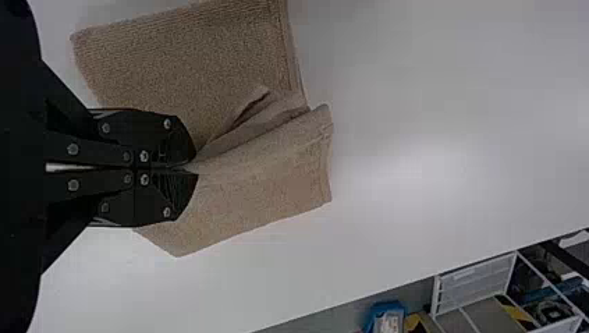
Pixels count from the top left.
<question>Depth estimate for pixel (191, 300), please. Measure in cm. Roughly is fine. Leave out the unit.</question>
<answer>40</answer>
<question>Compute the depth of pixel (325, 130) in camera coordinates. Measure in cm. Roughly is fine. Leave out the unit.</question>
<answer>30</answer>
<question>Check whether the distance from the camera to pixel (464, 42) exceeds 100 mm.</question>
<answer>Yes</answer>
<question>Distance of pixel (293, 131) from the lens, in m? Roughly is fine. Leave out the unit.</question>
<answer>0.29</answer>
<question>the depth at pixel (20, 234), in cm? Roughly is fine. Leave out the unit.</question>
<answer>10</answer>
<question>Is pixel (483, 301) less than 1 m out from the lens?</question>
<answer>No</answer>
